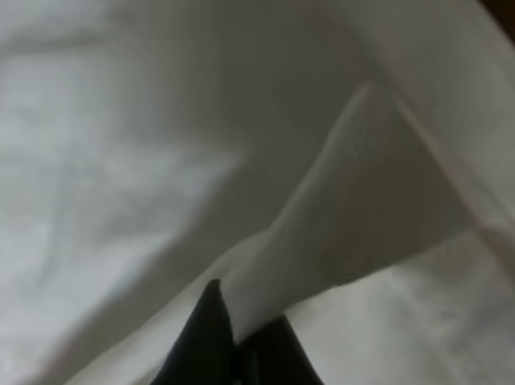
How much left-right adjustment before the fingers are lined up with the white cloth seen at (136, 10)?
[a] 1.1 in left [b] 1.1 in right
[a] 1.1 in left
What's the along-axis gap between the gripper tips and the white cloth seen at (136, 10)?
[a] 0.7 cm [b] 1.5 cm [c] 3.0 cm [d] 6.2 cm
[d] 6.2 cm
